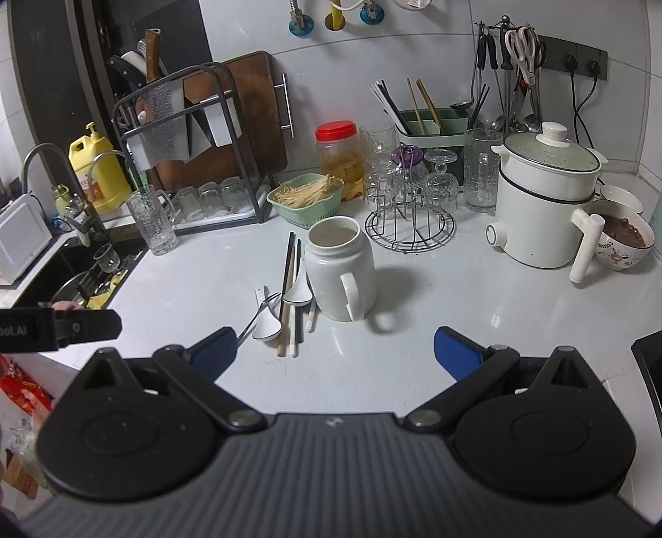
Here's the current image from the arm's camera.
Question: If I drew a straight line from the white pot at <542, 207> to the surface at <116, 88>, how long would it be in cm?
Answer: 124.9 cm.

Question: If I drew a straight line from the green utensil holder at <430, 124> to the surface at <183, 22>, how long would it be in cm?
Answer: 66.2 cm.

Question: If I drew a straight line from the surface at <382, 296> to the surface at <351, 44>, how long would it be in cm?
Answer: 54.2 cm.

Question: If I drew a straight line from the surface at <155, 127> to the surface at <563, 294>, how long would it be in cm?
Answer: 84.3 cm.

Question: Going by depth from the camera, is the white pot at <542, 207> the nearer one relative to the green utensil holder at <430, 124>?
Answer: Yes.

Question: The surface at <155, 127> is it farther from camera than the surface at <563, 294>?
Answer: Yes.

